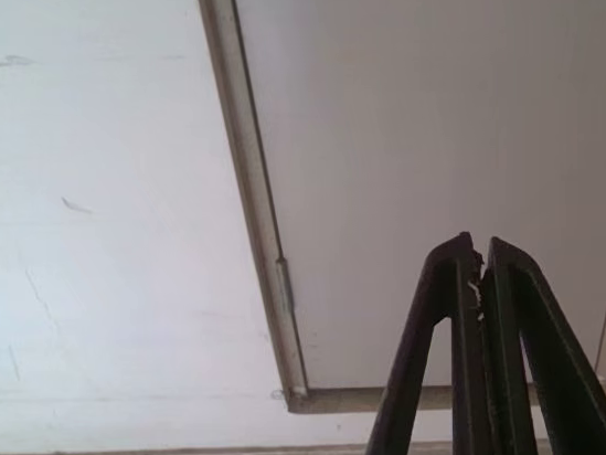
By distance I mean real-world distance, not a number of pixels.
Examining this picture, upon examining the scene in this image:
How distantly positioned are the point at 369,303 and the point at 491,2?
50.0 centimetres

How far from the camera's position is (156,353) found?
122.3cm

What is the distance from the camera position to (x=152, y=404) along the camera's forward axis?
4.287ft

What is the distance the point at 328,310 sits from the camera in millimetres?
1156

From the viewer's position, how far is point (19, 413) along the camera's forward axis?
1369mm

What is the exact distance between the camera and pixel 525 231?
1013mm

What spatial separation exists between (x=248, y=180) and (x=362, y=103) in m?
0.198

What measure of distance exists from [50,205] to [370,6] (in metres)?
0.526

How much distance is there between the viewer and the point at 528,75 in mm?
873

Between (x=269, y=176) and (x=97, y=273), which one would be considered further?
(x=97, y=273)

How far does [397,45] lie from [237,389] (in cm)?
66.4

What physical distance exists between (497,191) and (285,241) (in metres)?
0.319

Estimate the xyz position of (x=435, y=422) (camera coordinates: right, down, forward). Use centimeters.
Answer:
(24.0, 35.1, 125.7)

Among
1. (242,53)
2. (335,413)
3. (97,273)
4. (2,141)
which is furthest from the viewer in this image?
(335,413)

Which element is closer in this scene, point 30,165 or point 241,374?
point 30,165

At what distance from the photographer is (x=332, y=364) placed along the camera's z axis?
1237mm

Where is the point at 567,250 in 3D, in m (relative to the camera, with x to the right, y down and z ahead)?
(0.395, 0.031, 1.025)

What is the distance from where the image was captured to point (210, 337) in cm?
118.6

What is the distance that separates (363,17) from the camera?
33.98 inches

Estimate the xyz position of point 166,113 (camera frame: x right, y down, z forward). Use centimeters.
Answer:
(-16.5, -14.1, 94.9)

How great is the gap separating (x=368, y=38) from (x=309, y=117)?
133mm

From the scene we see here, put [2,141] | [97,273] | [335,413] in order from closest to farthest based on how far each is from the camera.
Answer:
[2,141] < [97,273] < [335,413]

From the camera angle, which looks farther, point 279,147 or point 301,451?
point 301,451
